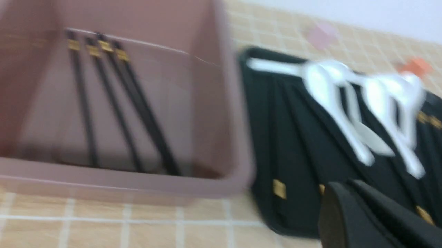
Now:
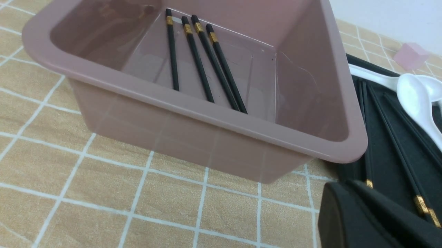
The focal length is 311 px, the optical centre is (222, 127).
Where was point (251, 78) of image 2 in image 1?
[167, 93]
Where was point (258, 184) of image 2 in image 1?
[177, 208]
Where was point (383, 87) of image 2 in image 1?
[293, 77]
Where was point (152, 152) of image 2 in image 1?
[69, 199]
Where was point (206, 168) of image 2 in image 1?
[125, 204]
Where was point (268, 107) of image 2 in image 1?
[185, 123]
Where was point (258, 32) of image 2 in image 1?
[171, 41]
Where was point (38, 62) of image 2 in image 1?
out of view
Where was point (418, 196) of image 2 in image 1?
[321, 183]
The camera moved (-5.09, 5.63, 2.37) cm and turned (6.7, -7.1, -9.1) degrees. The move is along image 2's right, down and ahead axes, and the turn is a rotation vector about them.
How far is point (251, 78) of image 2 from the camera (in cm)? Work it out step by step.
In image 1: (167, 93)
Lens distortion: small
Corrected for the turn = (167, 93) rotated by (-6.7, 7.1, 9.1) degrees = (209, 125)
Parallax in y = 125 - 78 = 47 px
Pixels from centre = 125 - 127 = -2 px
Depth = (focal length · move down - pixels from centre · move ahead) / parallax = (311 · 5.63 - (-2) · 2.37) / 47 = (1750.93 - (-4.74)) / 47 = 1755.67 / 47 = 37.4 cm
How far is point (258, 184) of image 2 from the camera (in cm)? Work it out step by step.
In image 1: (177, 208)
Lens distortion: small
Corrected for the turn = (177, 208) rotated by (-6.7, 7.1, 9.1) degrees = (199, 241)
Parallax in x = 199 - 258 = -59 px
Pixels from centre = 199 - 222 = -23 px
Depth = (focal length · move right - pixels from centre · move ahead) / parallax = (311 · (-5.09) - (-23) · 2.37) / (-59) = (-1582.99 - (-54.51)) / (-59) = -1528.48 / (-59) = 25.9 cm
